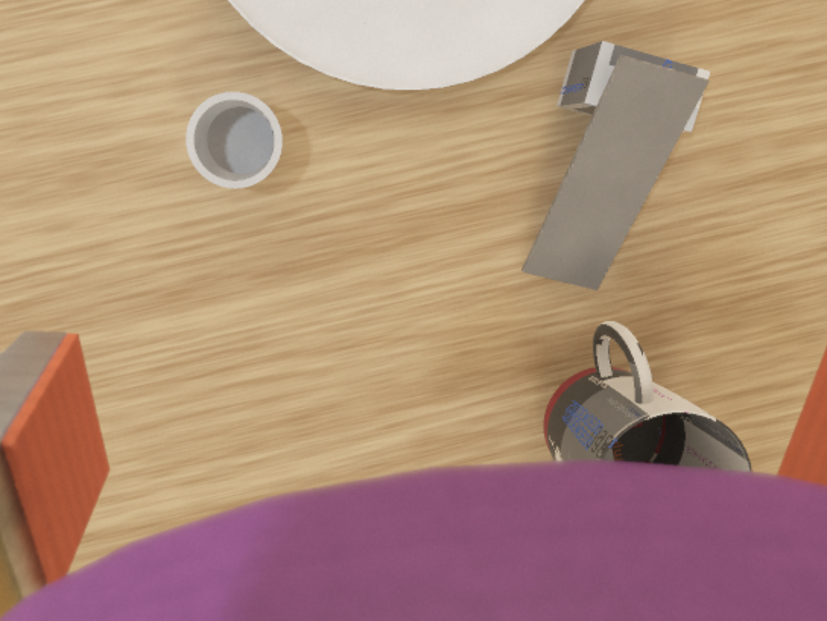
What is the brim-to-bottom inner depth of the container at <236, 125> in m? 0.04 metres
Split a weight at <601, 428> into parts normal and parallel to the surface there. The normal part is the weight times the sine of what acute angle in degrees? 1°
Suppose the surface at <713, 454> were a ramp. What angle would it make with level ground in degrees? 88°
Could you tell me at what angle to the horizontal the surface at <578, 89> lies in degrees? 90°
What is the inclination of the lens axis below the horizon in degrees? 74°
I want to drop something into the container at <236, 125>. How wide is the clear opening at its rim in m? 0.04 metres
